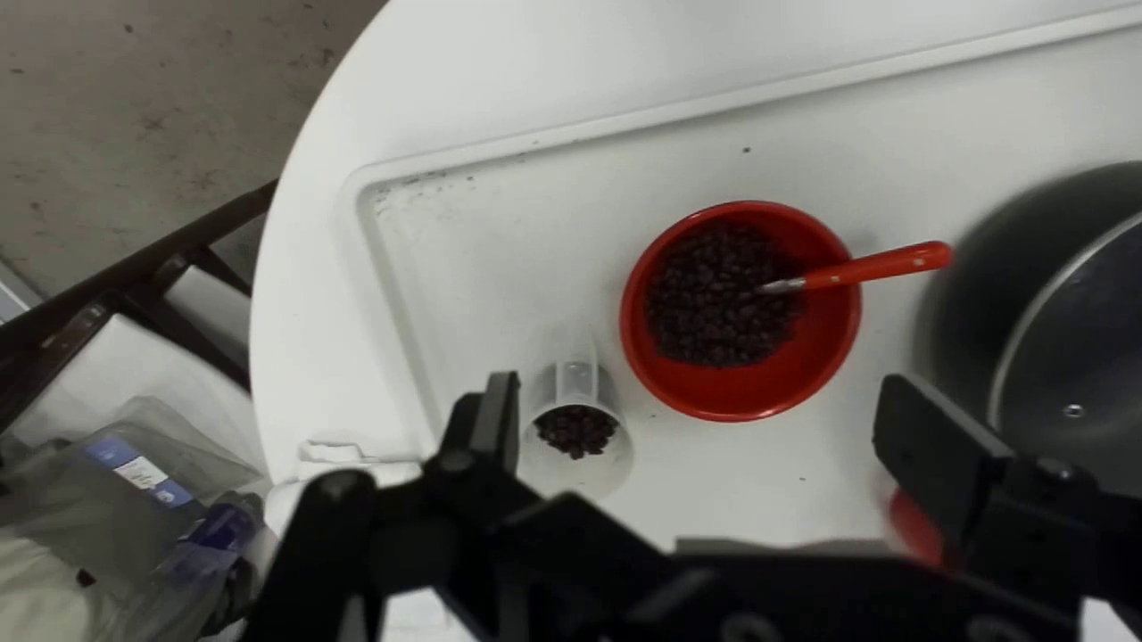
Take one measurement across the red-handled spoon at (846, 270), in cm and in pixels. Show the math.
Actual span ≈ 12.3 cm
Opposite edges: (758, 287), (952, 252)
Span in the image = √((952 - 758)² + (287 - 252)²) = 197 px
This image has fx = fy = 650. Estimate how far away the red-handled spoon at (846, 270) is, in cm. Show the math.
Depth = focal length · actual span / span in the image = 650 · 12.3 / 197 = 40.6 cm
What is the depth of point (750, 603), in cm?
8.3
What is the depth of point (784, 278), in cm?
47.4
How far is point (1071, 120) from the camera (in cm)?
44.6
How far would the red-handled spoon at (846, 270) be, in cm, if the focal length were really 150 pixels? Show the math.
Depth = focal length · actual span / span in the image = 150 · 12.3 / 197 = 9.4 cm
